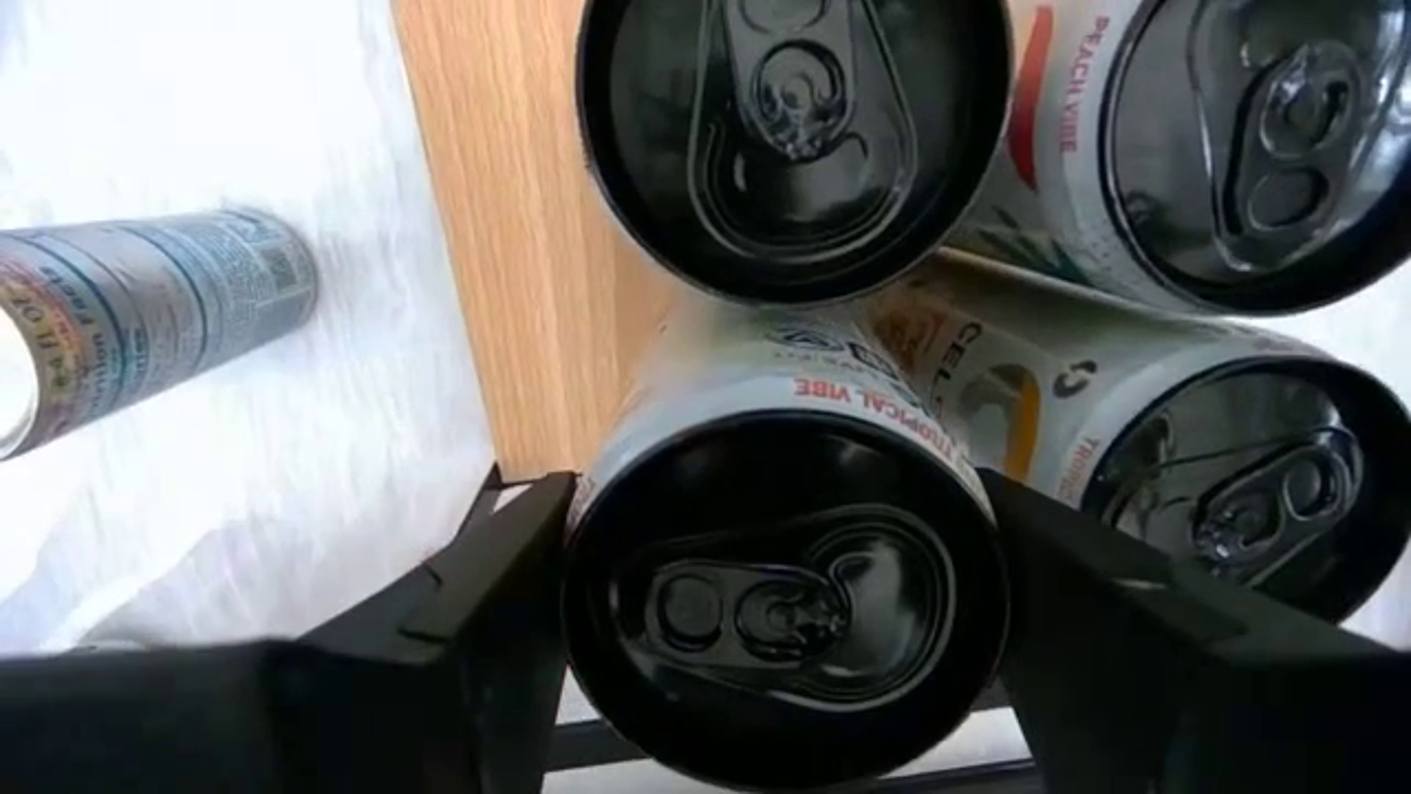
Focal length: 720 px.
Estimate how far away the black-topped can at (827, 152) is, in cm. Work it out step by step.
True size ≈ 5.1 cm
Opposite edges: (587, 152), (993, 152)
Apparent size = 993 − 587 = 406 px
Distance = focal length × true size ÷ apparent size = 720 × 5.1 ÷ 406 = 9.0 cm
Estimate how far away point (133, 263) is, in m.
0.193
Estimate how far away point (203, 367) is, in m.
0.224
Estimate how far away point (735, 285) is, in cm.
9.6
